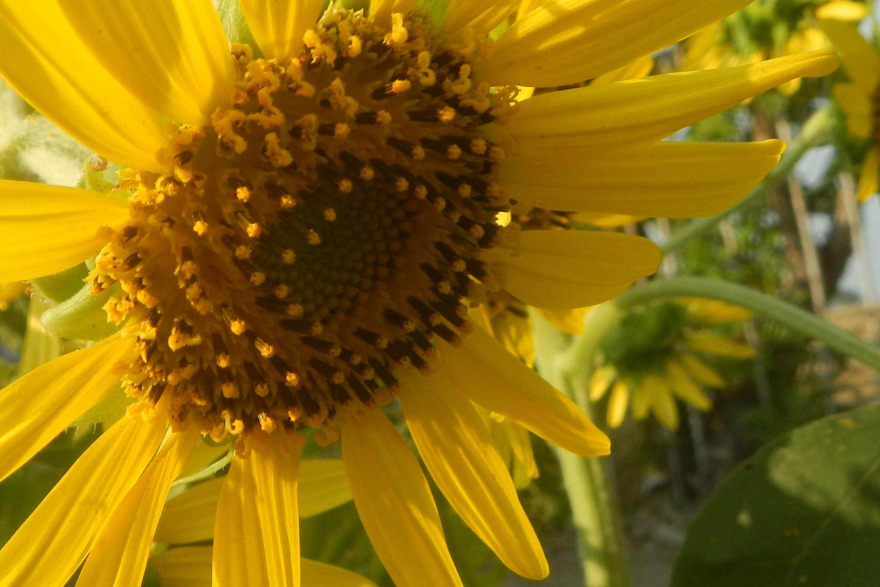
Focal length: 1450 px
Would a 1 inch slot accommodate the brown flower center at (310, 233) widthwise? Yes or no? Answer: no
